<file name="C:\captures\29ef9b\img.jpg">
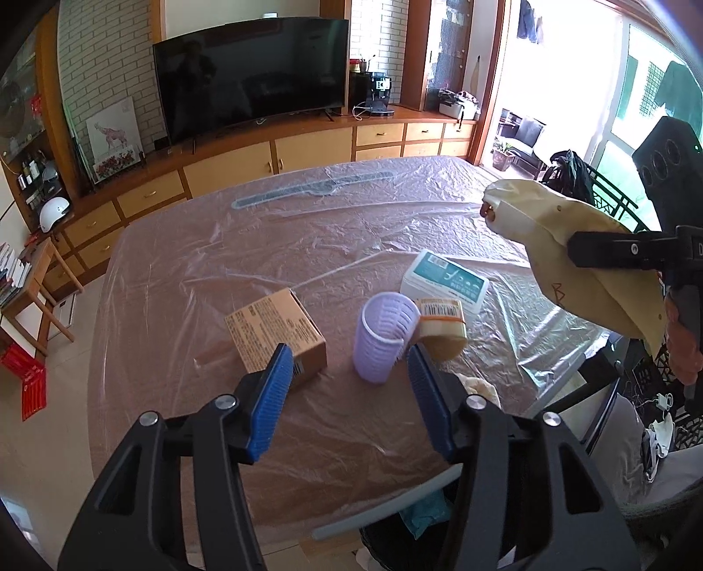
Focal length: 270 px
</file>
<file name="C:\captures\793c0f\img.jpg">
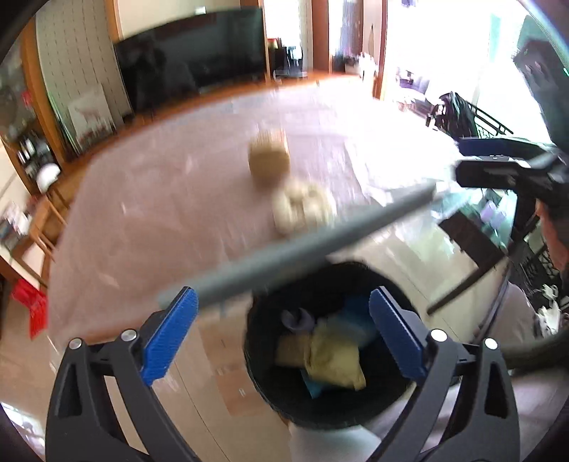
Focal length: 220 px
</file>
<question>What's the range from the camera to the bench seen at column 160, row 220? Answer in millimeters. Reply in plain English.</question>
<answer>It's about 207 mm away.</answer>
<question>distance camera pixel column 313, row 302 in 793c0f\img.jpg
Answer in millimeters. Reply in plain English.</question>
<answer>Looks like 336 mm.</answer>
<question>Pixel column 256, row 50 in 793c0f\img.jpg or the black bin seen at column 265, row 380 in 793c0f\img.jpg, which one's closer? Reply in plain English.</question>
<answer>Pretty sure it's the black bin seen at column 265, row 380 in 793c0f\img.jpg.</answer>
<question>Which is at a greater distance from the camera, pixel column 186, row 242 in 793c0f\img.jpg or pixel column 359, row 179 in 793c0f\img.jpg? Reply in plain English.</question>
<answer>Farther: pixel column 359, row 179 in 793c0f\img.jpg</answer>
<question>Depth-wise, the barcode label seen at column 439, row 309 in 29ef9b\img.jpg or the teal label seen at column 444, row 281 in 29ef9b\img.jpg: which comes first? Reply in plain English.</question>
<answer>The barcode label is closer.</answer>
